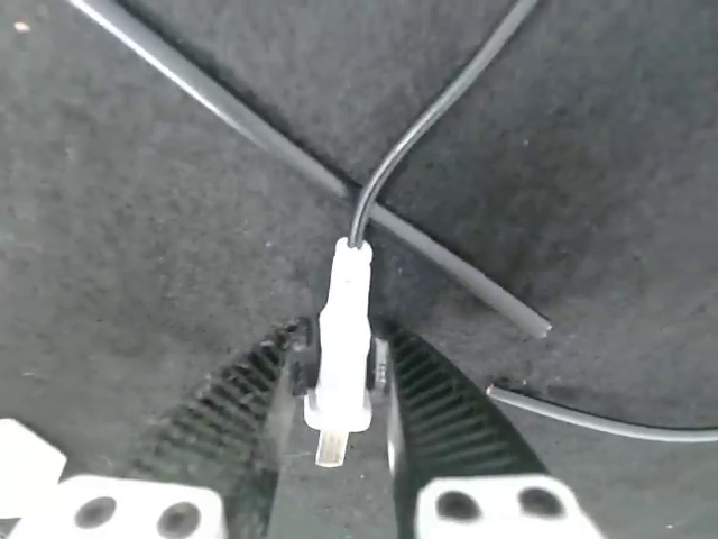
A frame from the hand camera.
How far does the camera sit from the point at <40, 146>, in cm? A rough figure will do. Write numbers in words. Ten centimetres
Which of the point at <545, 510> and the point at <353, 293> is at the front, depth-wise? The point at <545, 510>
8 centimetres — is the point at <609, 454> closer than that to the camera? No
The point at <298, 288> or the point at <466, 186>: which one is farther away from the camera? The point at <298, 288>
